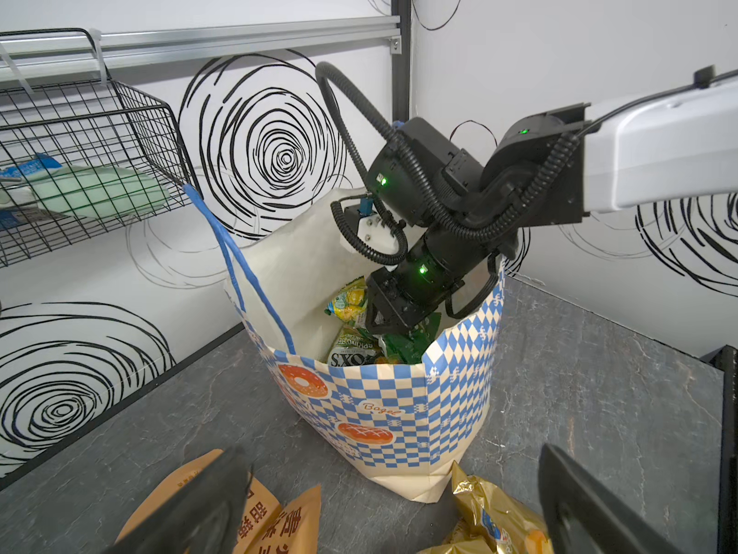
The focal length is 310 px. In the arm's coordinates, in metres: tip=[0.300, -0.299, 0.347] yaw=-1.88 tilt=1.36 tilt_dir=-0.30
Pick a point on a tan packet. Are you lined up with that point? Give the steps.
Tan packet: pixel (263, 506)
Where the gripper would land if lowered vertically: below the picture
Offset right in the picture ~ -0.158 m
Offset up in the picture ~ 0.089 m
Picture right, in the arm's axes = (cos(yaw), sin(yaw)) = (cos(-1.88), sin(-1.88)) = (-0.304, -0.953)
Picture up, in the arm's axes = (-sin(yaw), cos(yaw)) = (0.953, -0.304)
Move = offset right * picture right + offset up * picture up = -0.158 * (-0.304, -0.953) + 0.089 * (0.953, -0.304) = (0.133, 0.124) m
Target = tip + move = (0.300, -0.299) + (0.133, 0.124) = (0.433, -0.175) m
Distance to move = sqrt(0.133**2 + 0.124**2) = 0.182 m
Lined up (within 0.02 m)? 0.182 >= 0.02, so no
